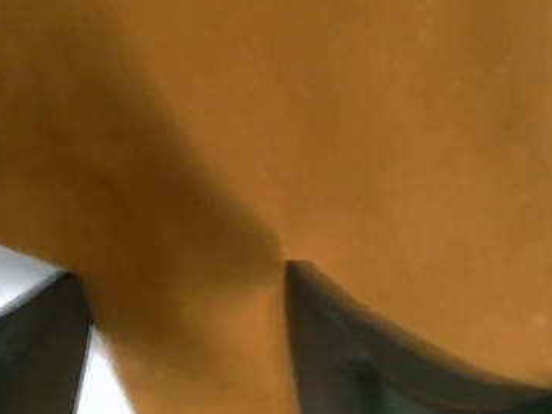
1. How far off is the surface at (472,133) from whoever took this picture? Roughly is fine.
17 cm.
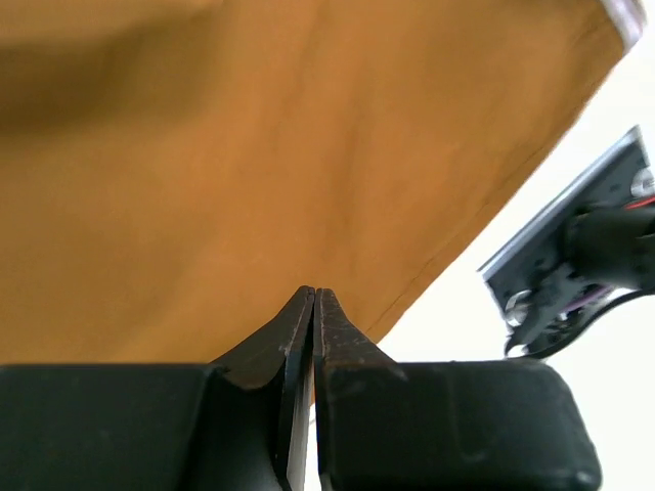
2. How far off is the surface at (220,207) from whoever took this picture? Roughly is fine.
22 cm.
